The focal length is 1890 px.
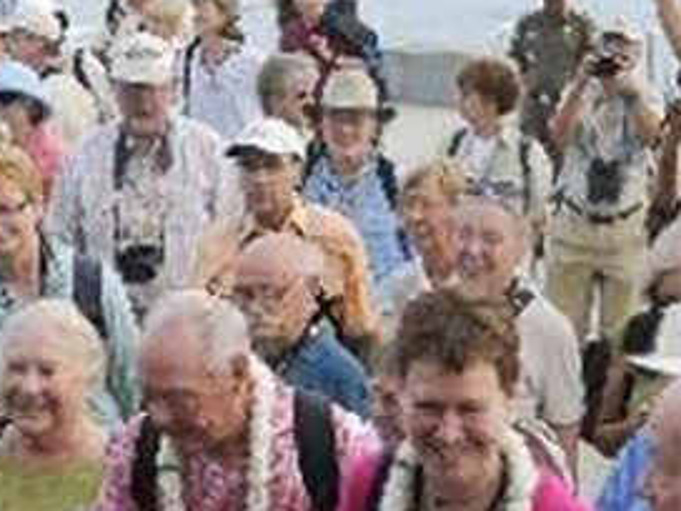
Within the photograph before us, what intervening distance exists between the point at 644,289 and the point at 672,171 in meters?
1.87

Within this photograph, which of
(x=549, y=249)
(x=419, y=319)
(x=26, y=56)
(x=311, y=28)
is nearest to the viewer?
(x=419, y=319)

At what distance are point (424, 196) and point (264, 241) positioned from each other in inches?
40.8

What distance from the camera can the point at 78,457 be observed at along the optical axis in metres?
3.71

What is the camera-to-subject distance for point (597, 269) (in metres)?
7.07

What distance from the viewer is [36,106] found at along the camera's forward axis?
684 cm

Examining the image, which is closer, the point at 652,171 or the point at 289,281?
the point at 289,281

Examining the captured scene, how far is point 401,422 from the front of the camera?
3115 mm

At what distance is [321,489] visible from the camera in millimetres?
3469

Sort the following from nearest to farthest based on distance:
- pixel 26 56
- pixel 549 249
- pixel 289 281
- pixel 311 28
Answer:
pixel 289 281
pixel 549 249
pixel 26 56
pixel 311 28

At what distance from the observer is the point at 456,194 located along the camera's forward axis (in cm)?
540

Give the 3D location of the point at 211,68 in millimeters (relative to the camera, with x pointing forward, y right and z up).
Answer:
(8619, -587, 849)

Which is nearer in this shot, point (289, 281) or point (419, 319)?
point (419, 319)

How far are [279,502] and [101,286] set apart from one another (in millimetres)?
1348

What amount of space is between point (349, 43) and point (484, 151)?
14.3ft

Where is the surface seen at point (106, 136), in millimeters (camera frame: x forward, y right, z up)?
(6081, -753, 382)

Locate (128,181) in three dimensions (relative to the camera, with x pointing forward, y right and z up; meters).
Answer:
(5.98, -0.67, 0.23)

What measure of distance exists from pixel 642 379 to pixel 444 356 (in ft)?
4.30

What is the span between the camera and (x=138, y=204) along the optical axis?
5.95 m

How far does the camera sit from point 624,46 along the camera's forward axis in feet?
23.4

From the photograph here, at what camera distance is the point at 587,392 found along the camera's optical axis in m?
4.77

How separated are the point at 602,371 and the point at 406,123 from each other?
1122cm
